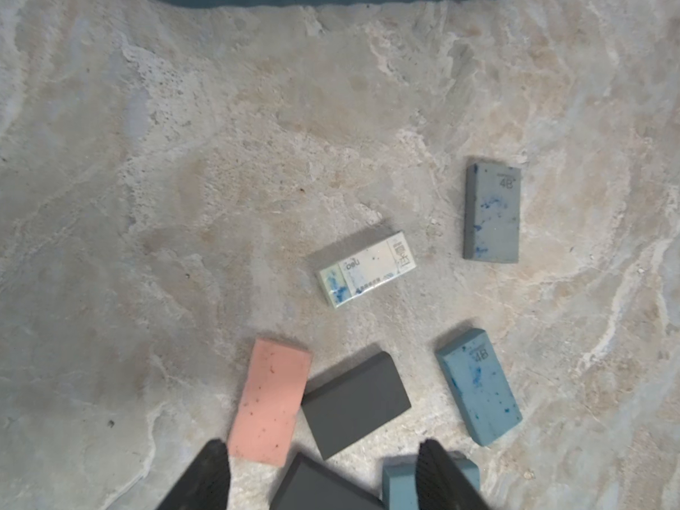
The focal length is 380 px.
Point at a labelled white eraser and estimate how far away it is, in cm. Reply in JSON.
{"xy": [383, 261], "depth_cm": 16.6}
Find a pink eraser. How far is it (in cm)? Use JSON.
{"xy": [260, 439], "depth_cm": 15.4}
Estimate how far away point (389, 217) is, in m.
0.18
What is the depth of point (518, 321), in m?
0.19
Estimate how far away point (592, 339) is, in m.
0.20
